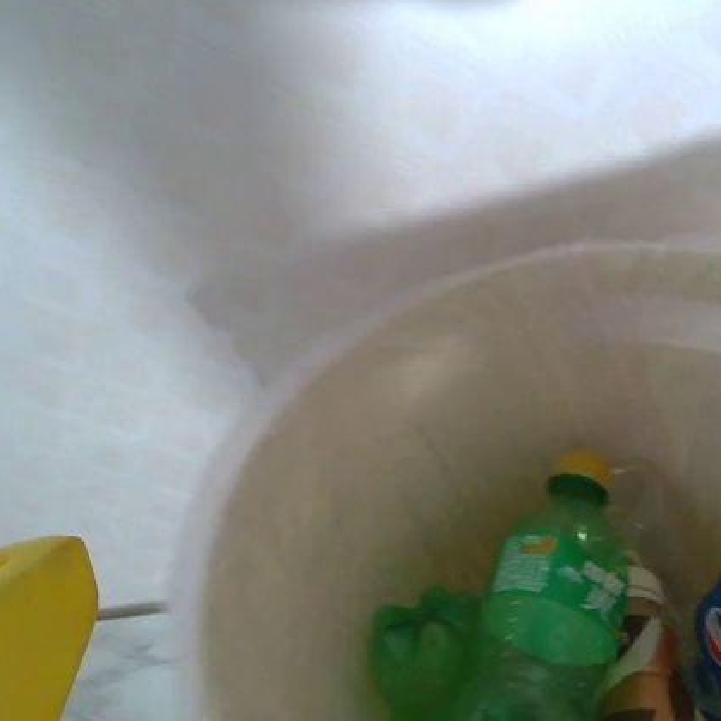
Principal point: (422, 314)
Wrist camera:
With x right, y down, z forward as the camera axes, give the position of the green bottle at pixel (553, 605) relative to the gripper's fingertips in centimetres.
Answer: (5.5, 8.6, 19.0)
